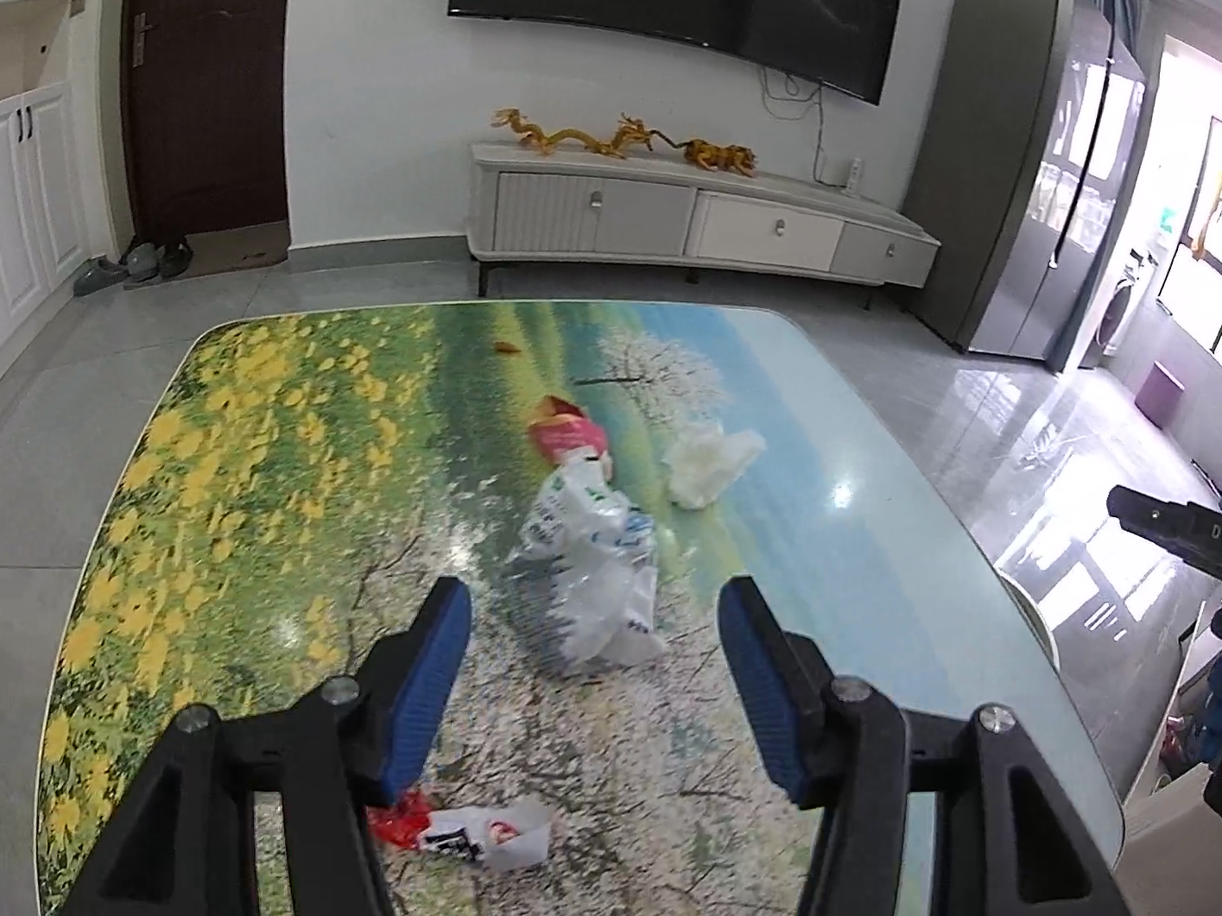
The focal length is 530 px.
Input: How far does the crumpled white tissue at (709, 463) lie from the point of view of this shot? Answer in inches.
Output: 11.5 inches
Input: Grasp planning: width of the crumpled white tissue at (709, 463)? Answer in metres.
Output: 0.051 metres
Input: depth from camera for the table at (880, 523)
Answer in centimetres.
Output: 31.1 centimetres
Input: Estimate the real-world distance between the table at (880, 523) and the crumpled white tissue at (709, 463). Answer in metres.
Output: 0.132 metres
